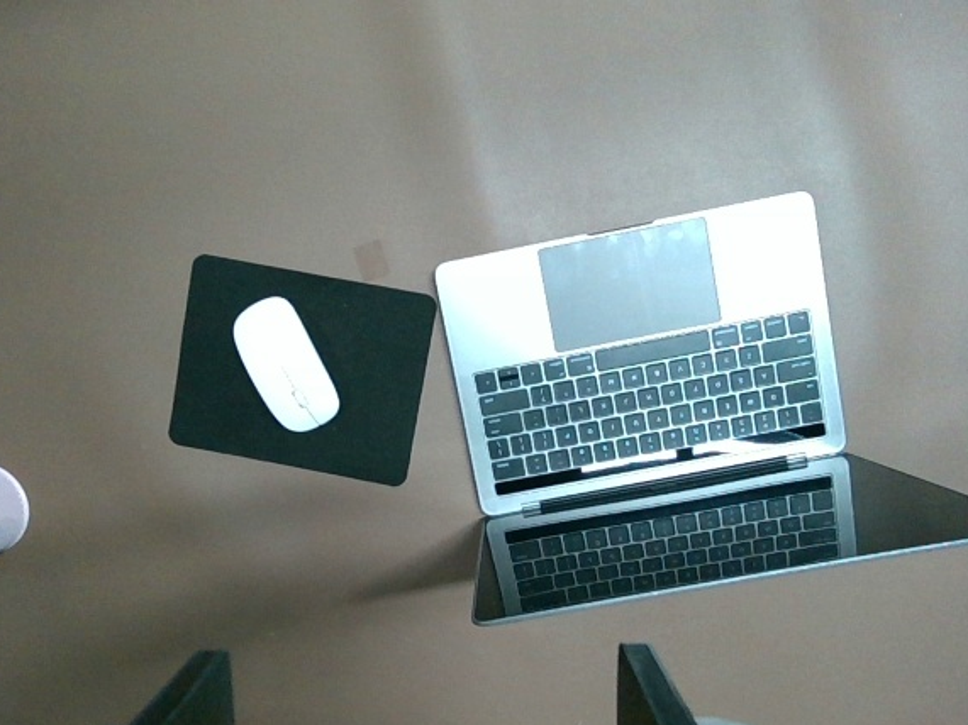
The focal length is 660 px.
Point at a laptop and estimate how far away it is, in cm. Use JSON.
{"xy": [639, 363], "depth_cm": 53.0}
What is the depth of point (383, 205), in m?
0.529
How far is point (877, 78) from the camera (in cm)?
50.5
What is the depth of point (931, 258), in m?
0.517
